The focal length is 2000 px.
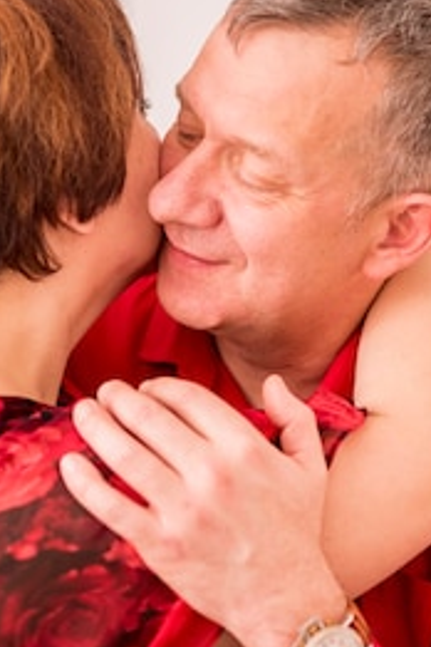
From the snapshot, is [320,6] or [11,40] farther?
[320,6]

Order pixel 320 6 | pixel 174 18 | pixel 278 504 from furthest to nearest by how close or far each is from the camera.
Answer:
pixel 174 18
pixel 320 6
pixel 278 504

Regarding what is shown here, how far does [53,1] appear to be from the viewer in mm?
1460

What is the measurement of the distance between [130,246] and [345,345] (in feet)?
1.01

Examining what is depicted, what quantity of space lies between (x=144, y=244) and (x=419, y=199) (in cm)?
27

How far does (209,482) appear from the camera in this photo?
1.33 m

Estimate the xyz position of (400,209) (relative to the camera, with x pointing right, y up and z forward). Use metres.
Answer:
(0.16, 0.10, 1.73)

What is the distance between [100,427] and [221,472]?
0.09 meters

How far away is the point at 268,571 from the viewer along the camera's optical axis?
1.34 meters

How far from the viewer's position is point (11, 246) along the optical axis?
144 centimetres

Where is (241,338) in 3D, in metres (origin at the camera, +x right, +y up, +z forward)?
(0.02, -0.01, 1.80)

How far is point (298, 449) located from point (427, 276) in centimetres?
35

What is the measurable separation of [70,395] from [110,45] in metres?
0.39

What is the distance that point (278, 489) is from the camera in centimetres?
135

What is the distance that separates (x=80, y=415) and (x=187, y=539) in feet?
0.37

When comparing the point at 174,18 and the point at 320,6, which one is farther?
the point at 174,18

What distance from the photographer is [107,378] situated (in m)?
1.92

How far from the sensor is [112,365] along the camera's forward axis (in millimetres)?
1928

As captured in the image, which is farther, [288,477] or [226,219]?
[226,219]

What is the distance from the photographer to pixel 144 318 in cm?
195

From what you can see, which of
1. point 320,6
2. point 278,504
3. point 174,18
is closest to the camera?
point 278,504

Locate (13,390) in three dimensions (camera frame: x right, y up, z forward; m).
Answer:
(-0.15, -0.05, 1.47)

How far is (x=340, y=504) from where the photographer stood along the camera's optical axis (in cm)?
146
